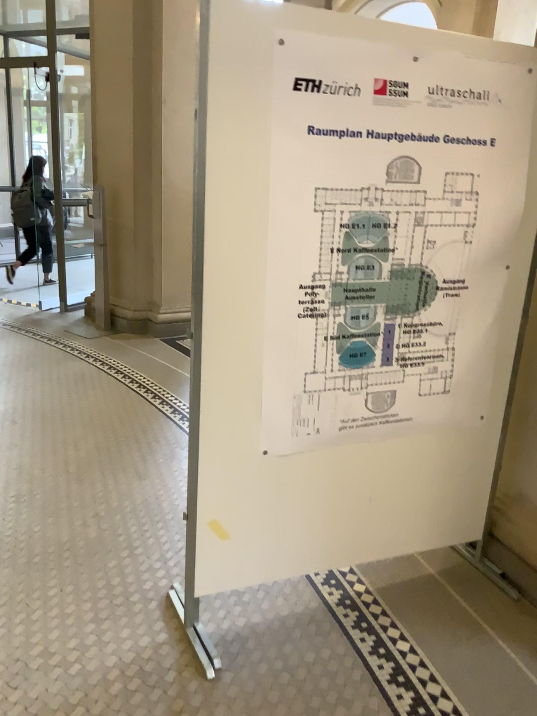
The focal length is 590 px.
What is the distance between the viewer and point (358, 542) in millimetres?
2211

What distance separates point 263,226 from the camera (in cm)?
172

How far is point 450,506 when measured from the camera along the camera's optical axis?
2324 mm

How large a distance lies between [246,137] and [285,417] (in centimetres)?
86

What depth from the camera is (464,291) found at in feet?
6.69

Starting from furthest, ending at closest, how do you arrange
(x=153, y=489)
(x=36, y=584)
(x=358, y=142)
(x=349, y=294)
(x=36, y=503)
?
1. (x=153, y=489)
2. (x=36, y=503)
3. (x=36, y=584)
4. (x=349, y=294)
5. (x=358, y=142)

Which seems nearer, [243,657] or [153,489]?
[243,657]

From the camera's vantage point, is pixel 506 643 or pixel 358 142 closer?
pixel 358 142

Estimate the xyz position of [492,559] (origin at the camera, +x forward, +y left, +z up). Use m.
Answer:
(2.44, -0.91, -0.83)

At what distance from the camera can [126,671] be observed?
72.9 inches

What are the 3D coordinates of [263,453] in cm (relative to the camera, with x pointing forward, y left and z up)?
(194, 2, -32)

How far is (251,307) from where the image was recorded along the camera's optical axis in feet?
5.86

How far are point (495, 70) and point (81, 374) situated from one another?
354cm

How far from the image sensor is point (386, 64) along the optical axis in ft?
5.61

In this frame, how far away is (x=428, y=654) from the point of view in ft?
6.53

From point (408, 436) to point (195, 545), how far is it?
32.8 inches

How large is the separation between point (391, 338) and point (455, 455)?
23.5 inches

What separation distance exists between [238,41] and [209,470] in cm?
123

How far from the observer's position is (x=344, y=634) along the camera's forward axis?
6.75 ft

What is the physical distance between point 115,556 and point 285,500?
830 mm

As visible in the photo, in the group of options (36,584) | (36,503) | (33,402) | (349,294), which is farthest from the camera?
(33,402)

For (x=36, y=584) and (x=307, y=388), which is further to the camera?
(x=36, y=584)

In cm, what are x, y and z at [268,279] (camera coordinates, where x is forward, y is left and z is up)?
(177, 0, 23)
